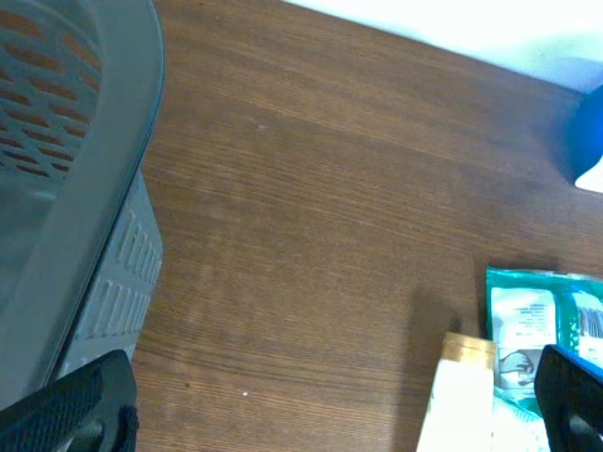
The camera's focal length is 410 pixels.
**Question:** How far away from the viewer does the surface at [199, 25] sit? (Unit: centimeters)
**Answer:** 46.7 cm

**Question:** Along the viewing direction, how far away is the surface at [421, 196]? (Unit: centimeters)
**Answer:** 44.6 cm

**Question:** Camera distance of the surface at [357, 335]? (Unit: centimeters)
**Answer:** 39.9 cm

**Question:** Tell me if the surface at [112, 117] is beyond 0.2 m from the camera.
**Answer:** nope

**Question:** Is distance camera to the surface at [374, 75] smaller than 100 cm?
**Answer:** yep

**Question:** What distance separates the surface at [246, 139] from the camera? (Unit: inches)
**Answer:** 17.3 in

